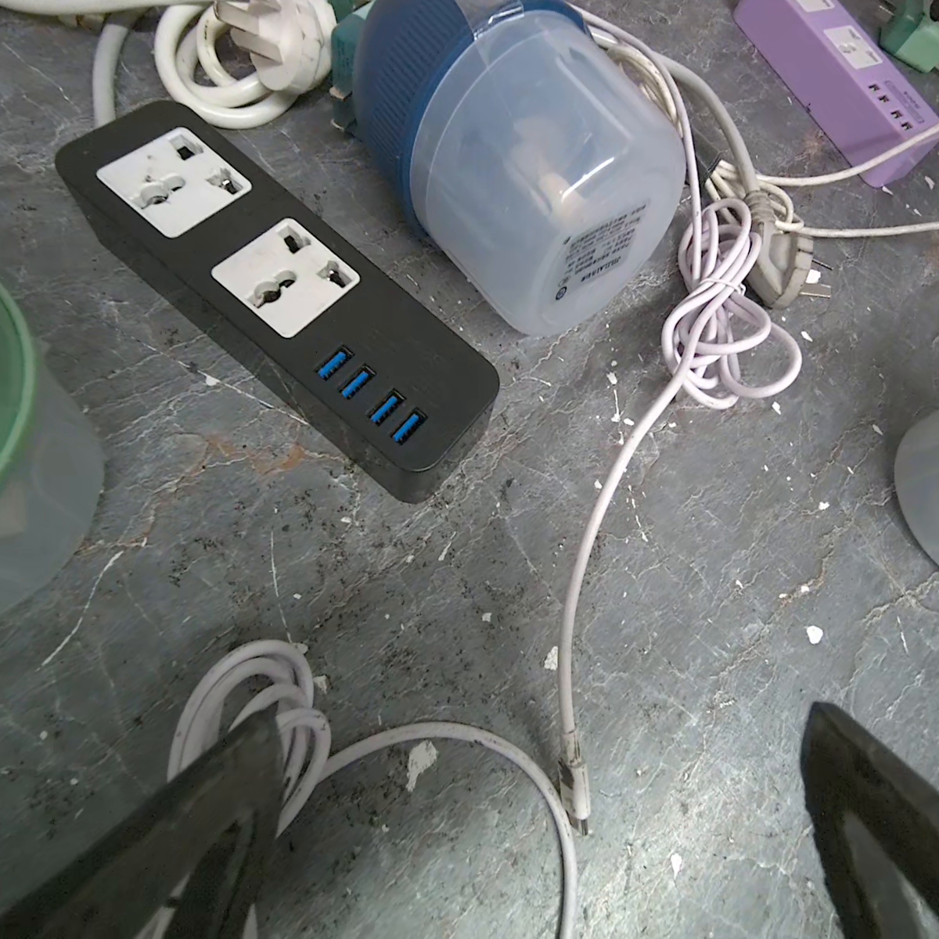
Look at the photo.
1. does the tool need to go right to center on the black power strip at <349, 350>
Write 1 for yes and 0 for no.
0
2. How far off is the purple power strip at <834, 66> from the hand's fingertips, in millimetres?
407
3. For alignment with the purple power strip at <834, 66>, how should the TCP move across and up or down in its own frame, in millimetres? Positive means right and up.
184, 140
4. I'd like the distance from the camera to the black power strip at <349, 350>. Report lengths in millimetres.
172
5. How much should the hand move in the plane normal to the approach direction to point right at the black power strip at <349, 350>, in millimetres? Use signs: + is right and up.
-63, 37
